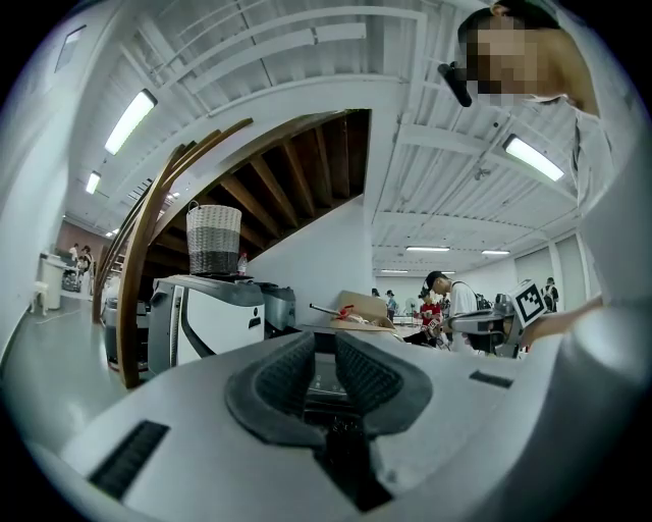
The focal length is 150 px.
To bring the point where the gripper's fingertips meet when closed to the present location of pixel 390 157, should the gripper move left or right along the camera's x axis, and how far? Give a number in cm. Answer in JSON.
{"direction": "right", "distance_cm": 66.8}

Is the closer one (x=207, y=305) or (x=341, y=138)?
(x=207, y=305)

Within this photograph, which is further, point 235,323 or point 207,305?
point 235,323

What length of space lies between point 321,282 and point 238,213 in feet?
4.399

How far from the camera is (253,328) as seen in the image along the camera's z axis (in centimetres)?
82.3

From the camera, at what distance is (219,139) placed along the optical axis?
948mm

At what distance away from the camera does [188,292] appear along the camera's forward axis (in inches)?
24.56

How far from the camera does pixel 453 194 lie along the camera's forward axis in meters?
2.001

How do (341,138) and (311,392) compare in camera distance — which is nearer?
(311,392)

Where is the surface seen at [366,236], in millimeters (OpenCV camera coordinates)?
(606, -333, 2174)

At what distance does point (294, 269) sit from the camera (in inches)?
80.12

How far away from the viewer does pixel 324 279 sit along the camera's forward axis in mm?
1996

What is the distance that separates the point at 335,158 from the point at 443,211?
2.468 meters

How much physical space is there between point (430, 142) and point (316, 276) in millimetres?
1987

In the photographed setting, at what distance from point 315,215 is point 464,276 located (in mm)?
6884

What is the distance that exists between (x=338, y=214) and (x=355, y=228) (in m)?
0.316

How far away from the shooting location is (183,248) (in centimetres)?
124.1

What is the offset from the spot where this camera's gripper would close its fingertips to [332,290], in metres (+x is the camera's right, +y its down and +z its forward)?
(0.096, 0.354, 1.857)

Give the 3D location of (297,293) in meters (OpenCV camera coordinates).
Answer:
(-0.349, 0.450, 1.965)

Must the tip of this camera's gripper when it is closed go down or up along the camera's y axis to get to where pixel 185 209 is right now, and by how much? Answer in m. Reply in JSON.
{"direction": "up", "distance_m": 0.435}

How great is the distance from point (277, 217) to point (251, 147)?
3.185 ft

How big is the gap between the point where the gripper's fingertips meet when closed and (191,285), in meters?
0.886

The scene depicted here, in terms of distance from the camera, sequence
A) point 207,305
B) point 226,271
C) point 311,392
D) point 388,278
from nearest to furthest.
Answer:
point 311,392, point 207,305, point 226,271, point 388,278

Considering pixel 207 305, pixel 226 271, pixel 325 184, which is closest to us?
pixel 207 305

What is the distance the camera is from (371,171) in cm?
155.9

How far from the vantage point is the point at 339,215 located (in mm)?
2172

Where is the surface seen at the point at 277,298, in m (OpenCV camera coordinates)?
(-0.448, 0.377, 1.404)
